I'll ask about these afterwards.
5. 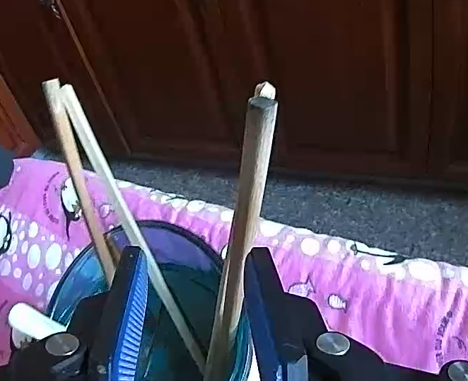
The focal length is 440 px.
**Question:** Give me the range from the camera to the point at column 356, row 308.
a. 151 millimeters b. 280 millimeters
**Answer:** b. 280 millimeters

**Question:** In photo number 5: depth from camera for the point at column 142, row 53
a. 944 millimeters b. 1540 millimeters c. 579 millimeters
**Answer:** a. 944 millimeters

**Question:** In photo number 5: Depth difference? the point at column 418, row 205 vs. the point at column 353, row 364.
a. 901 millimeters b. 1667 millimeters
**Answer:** a. 901 millimeters

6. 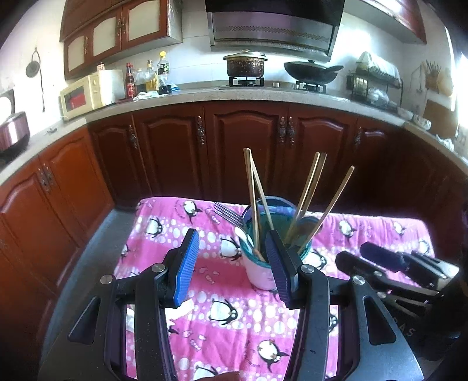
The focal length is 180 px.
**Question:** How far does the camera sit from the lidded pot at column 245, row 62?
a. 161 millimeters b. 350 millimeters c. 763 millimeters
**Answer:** c. 763 millimeters

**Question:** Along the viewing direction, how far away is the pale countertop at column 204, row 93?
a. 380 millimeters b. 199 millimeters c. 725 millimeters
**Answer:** c. 725 millimeters

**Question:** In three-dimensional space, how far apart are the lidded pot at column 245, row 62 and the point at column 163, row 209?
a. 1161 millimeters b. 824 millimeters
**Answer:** b. 824 millimeters

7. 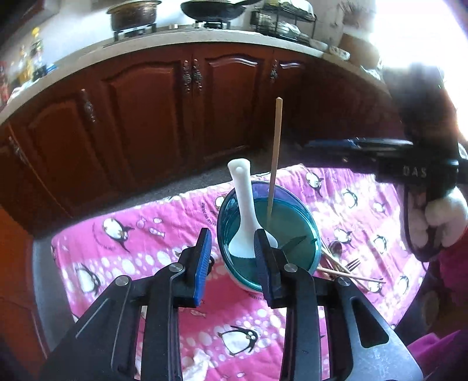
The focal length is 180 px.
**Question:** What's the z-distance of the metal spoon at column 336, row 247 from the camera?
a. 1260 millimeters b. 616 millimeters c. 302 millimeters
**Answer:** c. 302 millimeters

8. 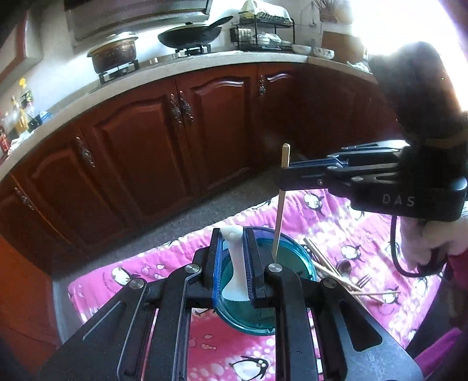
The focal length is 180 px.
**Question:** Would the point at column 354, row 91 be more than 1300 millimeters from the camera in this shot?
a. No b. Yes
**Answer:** a. No

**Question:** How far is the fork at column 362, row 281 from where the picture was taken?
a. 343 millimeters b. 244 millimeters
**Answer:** b. 244 millimeters

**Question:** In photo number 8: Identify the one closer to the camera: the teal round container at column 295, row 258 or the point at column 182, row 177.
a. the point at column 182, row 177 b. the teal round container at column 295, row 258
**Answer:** b. the teal round container at column 295, row 258

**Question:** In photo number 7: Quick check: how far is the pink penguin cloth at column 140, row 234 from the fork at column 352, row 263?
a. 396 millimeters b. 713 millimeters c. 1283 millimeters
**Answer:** a. 396 millimeters

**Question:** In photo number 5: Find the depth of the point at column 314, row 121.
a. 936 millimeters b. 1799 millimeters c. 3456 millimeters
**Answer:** a. 936 millimeters

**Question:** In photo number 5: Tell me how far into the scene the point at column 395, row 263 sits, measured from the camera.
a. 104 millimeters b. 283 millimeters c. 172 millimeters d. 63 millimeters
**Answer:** b. 283 millimeters

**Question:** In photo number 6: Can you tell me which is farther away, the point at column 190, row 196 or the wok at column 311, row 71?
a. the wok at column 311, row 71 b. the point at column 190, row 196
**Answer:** b. the point at column 190, row 196

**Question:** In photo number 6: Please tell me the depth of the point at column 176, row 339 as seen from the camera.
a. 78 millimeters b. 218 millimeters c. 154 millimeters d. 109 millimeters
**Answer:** b. 218 millimeters

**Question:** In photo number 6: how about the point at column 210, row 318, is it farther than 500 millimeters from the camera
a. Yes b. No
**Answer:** b. No

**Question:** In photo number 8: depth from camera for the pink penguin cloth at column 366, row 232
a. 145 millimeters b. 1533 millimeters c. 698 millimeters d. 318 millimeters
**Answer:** d. 318 millimeters

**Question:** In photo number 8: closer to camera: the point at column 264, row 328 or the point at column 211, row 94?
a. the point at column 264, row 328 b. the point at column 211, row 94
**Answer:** a. the point at column 264, row 328

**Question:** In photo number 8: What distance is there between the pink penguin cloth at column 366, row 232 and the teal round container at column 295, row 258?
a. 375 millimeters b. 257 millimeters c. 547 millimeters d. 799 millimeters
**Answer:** b. 257 millimeters

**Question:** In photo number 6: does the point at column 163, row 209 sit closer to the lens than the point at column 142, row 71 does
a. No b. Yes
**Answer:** b. Yes

